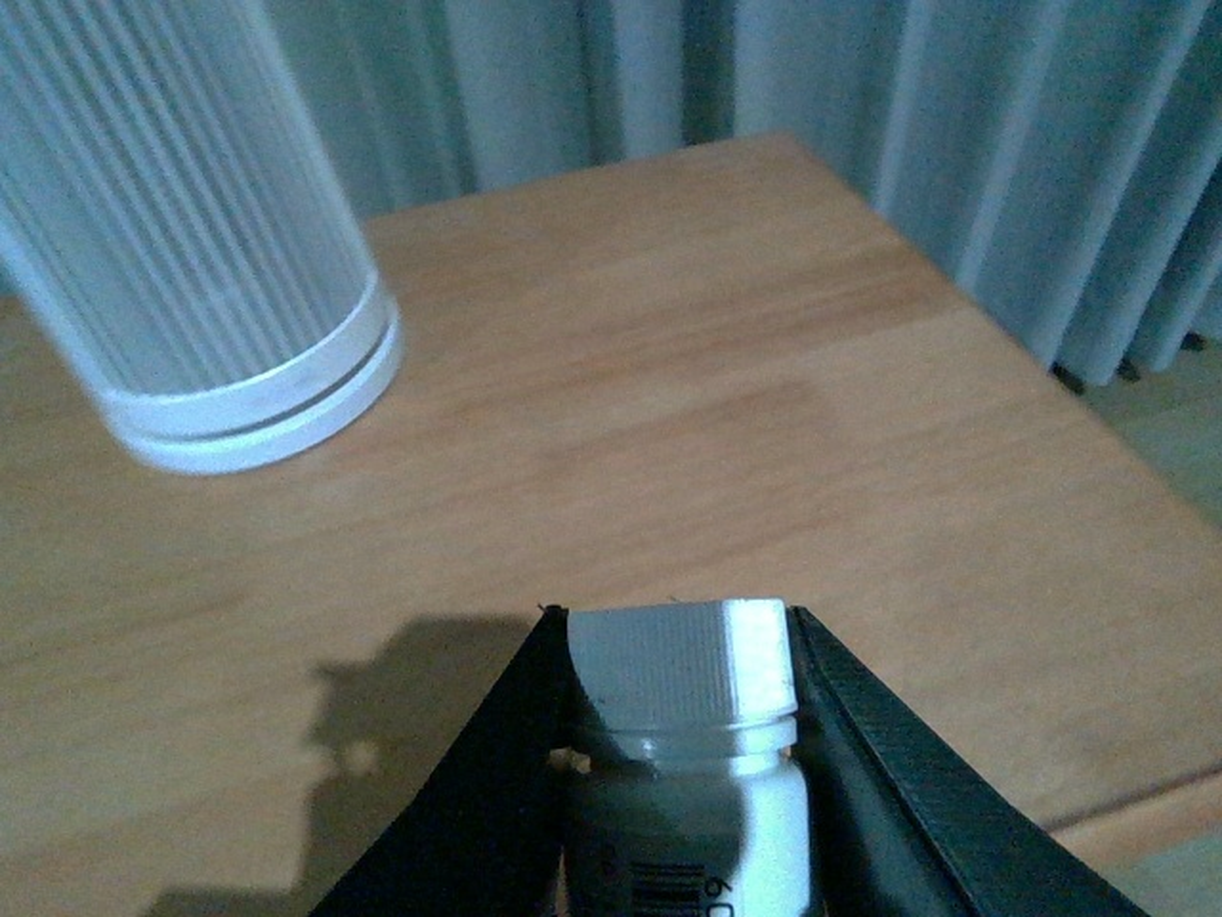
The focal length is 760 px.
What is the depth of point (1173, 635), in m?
0.217
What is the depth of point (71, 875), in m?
0.194
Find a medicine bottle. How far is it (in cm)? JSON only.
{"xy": [749, 833], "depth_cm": 7.6}
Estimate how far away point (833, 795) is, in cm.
8.0
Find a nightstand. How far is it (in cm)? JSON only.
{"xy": [669, 381], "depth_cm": 30.5}
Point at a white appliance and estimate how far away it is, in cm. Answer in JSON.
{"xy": [193, 247], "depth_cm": 23.7}
